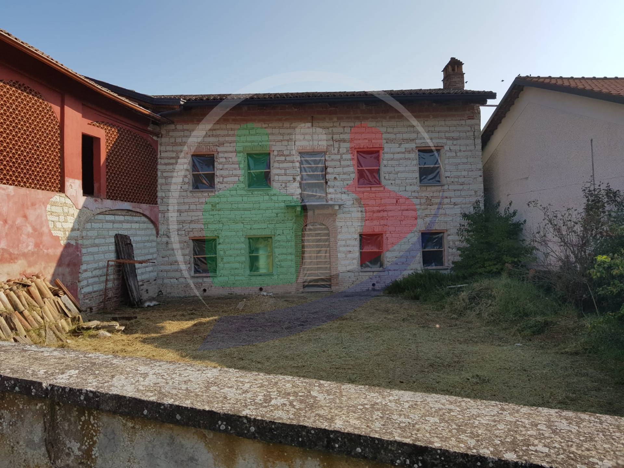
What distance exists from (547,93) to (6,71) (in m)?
12.5

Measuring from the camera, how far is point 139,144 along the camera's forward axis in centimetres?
1250

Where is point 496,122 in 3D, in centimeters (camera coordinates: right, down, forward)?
(620, -376, 1362)

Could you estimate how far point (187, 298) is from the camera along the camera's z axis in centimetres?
1323

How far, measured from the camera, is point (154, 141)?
1325 cm

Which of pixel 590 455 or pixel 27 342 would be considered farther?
pixel 27 342

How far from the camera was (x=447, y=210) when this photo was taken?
44.7 feet

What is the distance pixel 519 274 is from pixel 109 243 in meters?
10.7

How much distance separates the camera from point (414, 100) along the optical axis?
13.4m

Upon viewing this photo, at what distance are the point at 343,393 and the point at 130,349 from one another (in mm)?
6225

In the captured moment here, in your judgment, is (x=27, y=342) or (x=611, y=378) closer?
(x=611, y=378)

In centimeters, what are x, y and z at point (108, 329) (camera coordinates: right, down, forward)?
(-412, 192, 819)

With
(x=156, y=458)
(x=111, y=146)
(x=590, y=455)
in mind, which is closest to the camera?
(x=590, y=455)

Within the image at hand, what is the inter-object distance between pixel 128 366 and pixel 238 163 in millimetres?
12013

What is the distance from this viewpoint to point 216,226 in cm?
1347

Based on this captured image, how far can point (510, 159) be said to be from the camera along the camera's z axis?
12727mm

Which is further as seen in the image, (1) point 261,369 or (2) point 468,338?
(2) point 468,338

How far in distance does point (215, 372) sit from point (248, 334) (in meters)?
6.28

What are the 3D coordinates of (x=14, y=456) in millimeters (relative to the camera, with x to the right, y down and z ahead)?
(-1363, 1018, 1850)

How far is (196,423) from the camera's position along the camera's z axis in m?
1.53

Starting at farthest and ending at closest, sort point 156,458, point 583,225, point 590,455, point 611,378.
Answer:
point 583,225, point 611,378, point 156,458, point 590,455

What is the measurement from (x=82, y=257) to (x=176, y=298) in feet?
12.8

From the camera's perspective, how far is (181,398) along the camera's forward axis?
1637mm
